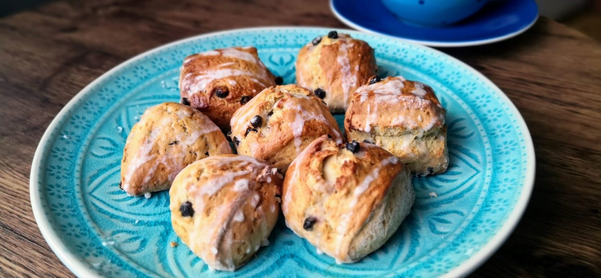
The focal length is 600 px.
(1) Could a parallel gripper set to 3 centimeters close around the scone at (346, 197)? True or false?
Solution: False.
